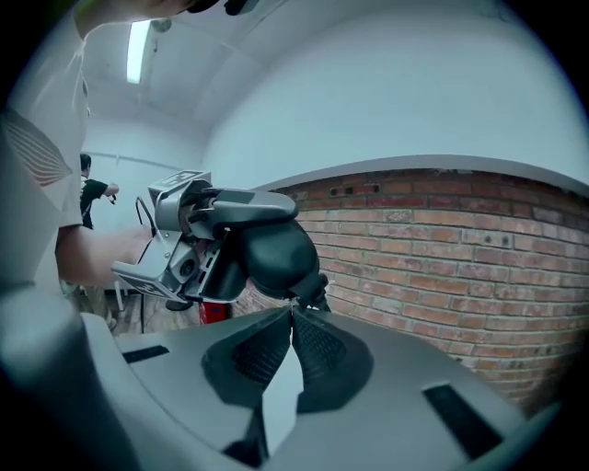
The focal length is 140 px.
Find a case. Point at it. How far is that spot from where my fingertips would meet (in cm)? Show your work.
Where the fingertips would meet: pixel (284, 303), depth ≈ 10.7 cm
Case: pixel (276, 258), depth ≈ 11.2 cm
Ahead = object depth − fingertip depth = 11.2 − 10.7 = 0.5 cm
Right of the fingertips ≈ -0.7 cm
Down from the fingertips ≈ -3.7 cm
Total distance = √(ahead² + right² + down²) = √(0.5² + (-0.7)² + (-3.7)²) = 3.8 cm
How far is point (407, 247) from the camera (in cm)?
43.2
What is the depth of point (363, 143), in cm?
41.4
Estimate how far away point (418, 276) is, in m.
0.396
